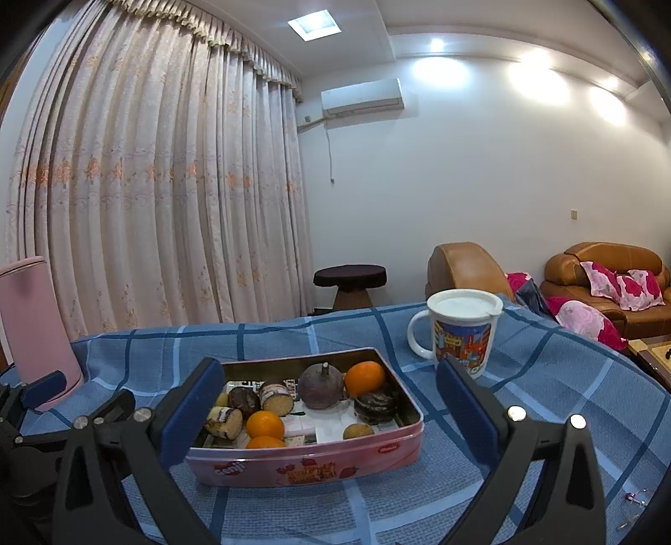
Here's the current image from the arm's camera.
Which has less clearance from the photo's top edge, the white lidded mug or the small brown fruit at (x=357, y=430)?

The white lidded mug.

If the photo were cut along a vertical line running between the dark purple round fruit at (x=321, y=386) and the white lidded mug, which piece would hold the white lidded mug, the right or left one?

Right.

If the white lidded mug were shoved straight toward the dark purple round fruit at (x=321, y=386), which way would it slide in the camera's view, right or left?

Left.

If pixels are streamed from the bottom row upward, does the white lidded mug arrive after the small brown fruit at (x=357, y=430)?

Yes.

